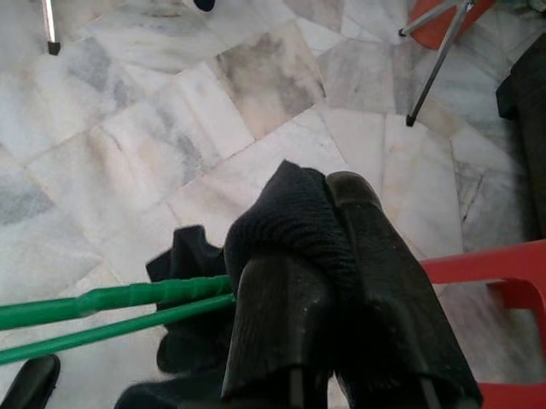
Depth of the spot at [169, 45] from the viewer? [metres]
1.036 metres, roughly.
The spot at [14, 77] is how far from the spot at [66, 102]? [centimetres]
Roughly 14.5 centimetres.
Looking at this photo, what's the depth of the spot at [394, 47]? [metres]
Estimated at 1.239 metres.
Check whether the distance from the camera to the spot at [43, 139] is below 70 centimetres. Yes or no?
no
